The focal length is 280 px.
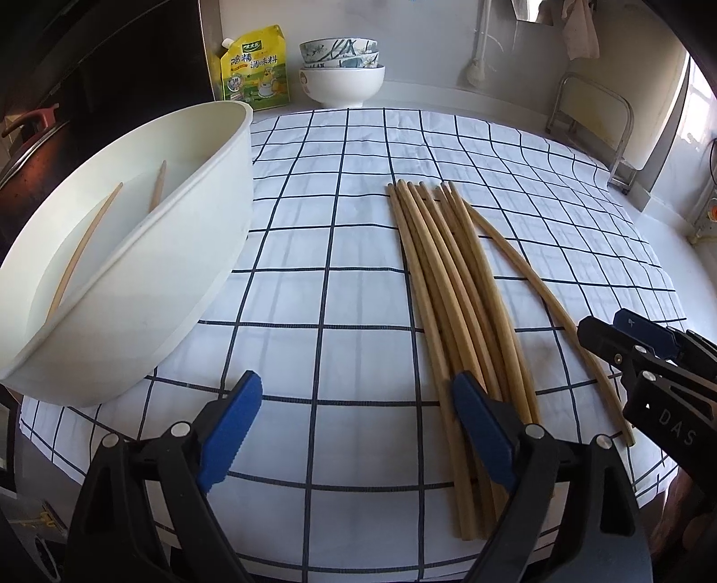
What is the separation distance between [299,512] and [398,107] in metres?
0.523

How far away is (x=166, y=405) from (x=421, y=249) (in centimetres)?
17.3

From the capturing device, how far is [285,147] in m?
0.266

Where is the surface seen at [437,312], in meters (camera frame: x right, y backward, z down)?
(0.042, -0.142, 0.006)

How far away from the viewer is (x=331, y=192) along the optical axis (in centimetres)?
21.0

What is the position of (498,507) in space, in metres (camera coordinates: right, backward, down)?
(0.060, -0.081, 0.088)

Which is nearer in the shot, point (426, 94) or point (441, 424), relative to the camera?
point (441, 424)

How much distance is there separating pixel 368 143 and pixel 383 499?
1.017 ft

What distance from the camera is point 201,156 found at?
215 millimetres

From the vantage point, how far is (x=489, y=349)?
13.1 cm

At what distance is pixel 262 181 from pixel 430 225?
0.514 ft

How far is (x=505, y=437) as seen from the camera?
68 mm

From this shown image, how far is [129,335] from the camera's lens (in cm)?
8.4

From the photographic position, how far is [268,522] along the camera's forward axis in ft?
0.269

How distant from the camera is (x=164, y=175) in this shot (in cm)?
20.3

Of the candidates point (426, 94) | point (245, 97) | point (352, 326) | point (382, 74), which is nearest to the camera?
point (352, 326)

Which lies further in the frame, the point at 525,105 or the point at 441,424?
the point at 525,105
